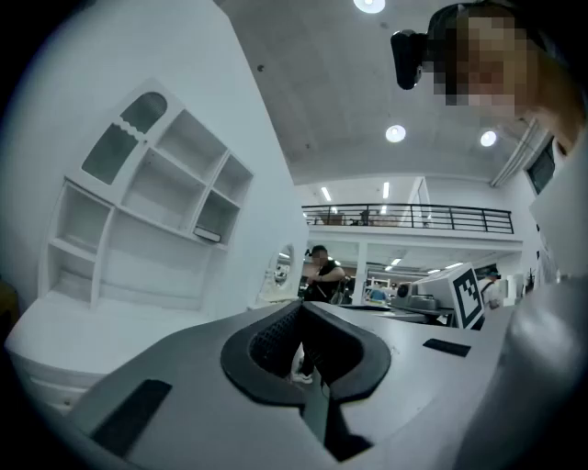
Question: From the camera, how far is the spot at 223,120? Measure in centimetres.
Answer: 93.9 centimetres

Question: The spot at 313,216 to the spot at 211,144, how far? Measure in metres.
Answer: 4.265 metres

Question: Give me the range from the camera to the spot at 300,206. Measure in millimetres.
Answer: 2409 millimetres

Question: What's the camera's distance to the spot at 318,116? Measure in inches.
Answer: 134.5 inches

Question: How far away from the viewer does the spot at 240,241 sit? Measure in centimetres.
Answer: 129.6 centimetres

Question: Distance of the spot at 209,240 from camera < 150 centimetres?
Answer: Yes

